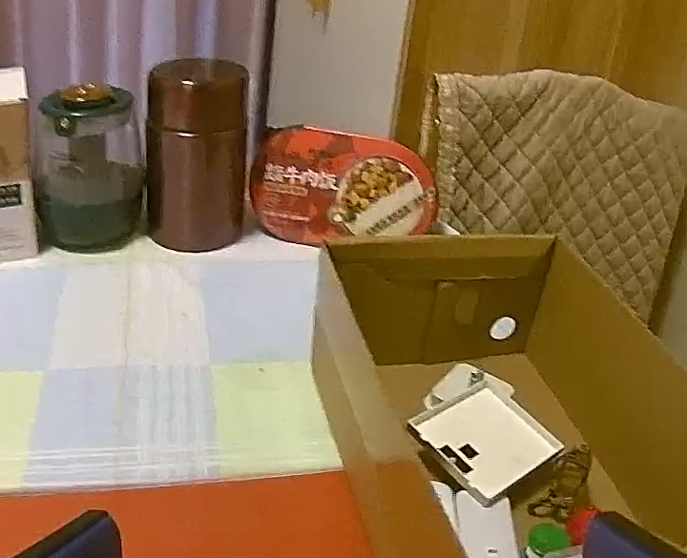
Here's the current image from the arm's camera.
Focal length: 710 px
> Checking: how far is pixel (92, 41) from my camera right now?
I'd say 145.8 centimeters.
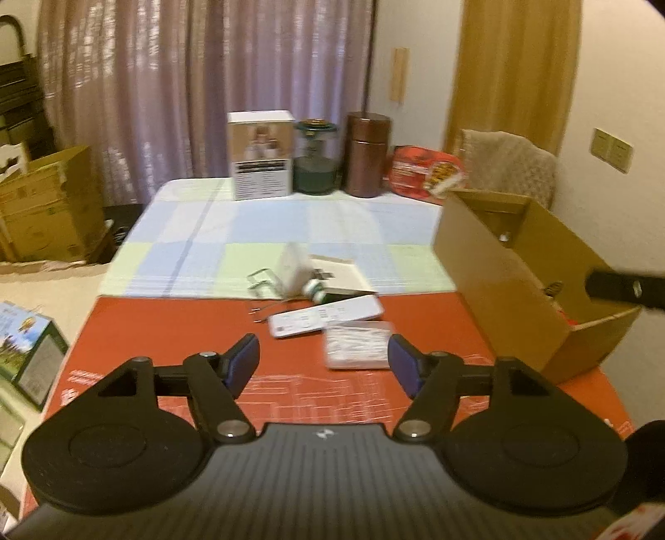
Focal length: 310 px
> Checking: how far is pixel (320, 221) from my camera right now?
I'd say 62.1 centimeters.
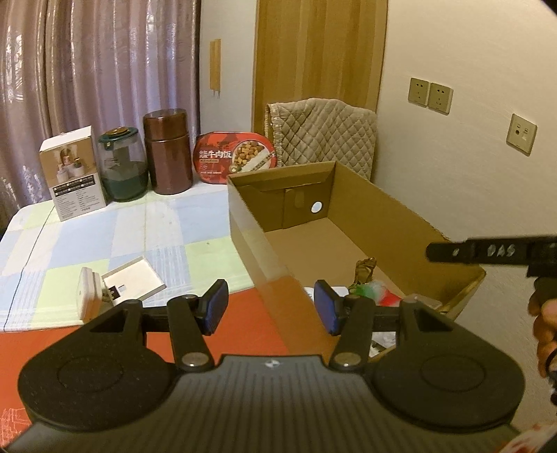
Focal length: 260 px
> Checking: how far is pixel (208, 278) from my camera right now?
I'd say 38.9 centimeters.
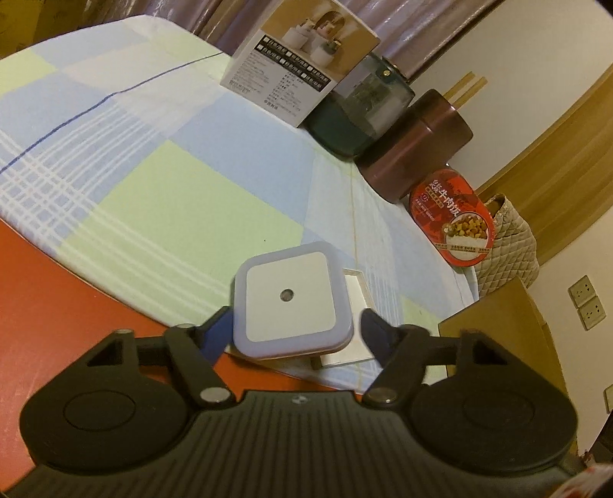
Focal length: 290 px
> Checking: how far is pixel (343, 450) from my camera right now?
I'd say 4.4 centimeters.
